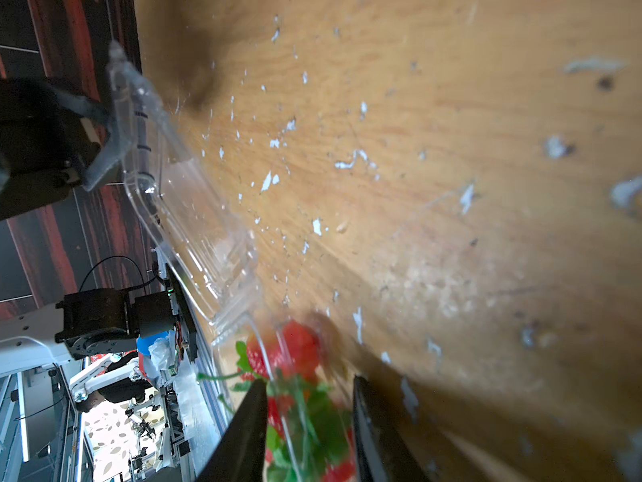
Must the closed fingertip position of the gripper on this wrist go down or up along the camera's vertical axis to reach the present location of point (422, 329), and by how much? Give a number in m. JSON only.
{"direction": "up", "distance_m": 0.028}

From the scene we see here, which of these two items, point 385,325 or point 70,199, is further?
point 70,199

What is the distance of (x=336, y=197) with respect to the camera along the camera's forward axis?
0.311 feet

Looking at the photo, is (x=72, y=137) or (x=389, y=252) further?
(x=72, y=137)

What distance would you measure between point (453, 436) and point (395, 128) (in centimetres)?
7.5

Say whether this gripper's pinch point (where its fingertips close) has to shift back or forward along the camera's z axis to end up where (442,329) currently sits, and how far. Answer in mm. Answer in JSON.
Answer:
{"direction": "back", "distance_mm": 25}

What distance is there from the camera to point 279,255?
0.135 meters

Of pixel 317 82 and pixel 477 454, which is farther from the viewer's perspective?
pixel 317 82

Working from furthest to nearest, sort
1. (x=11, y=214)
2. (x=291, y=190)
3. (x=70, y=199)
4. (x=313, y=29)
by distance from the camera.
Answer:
1. (x=70, y=199)
2. (x=11, y=214)
3. (x=291, y=190)
4. (x=313, y=29)

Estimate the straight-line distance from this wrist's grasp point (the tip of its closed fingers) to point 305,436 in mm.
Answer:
14

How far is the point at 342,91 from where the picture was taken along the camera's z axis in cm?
8.6

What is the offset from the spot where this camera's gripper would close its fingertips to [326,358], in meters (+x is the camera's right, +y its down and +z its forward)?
(0.009, -0.004, 0.020)

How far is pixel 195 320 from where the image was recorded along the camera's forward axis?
36.5cm

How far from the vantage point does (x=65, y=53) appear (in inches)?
18.36

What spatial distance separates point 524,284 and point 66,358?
49.3 centimetres

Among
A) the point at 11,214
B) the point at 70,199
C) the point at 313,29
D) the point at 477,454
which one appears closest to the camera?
the point at 477,454

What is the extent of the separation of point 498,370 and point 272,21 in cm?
13.5

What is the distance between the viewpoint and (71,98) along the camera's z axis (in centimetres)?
14.1

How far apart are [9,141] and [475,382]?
9.43 inches

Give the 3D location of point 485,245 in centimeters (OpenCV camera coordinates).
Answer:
(3.4, 0.1, 6.0)

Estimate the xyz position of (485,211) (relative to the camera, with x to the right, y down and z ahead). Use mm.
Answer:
(34, -6, 59)

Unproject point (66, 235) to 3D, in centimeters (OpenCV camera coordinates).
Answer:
(-58.3, -1.1, 56.7)

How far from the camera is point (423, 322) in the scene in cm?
7.4

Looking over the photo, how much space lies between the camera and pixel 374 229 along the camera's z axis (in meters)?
0.083

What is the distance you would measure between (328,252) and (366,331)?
29 millimetres

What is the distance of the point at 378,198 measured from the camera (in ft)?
0.263

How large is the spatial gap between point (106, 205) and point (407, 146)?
746 mm
